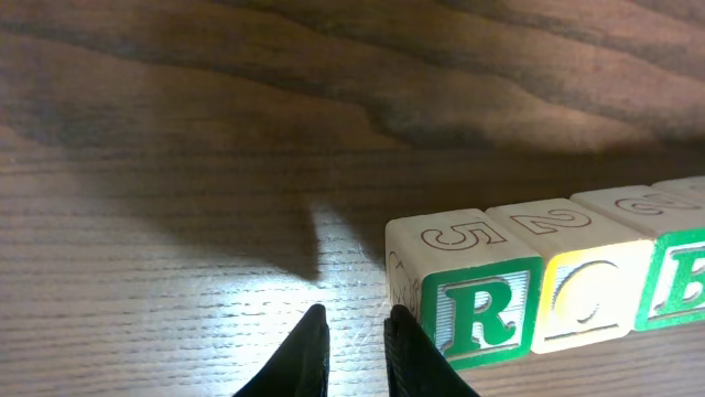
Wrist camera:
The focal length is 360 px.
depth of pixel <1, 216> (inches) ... 3.4
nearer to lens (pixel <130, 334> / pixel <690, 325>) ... pixel <130, 334>
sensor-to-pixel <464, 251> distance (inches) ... 3.4
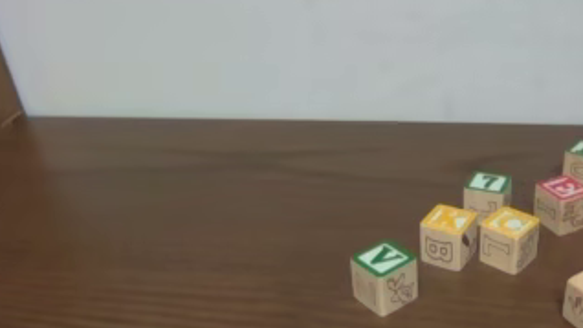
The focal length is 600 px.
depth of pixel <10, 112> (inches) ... 29.1
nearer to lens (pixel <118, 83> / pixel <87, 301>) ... pixel <87, 301>
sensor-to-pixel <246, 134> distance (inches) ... 25.0
